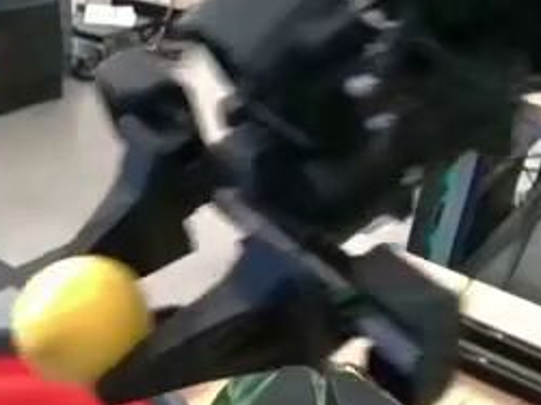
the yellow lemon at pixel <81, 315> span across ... 4 centimetres
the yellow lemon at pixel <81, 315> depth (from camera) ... 22 centimetres
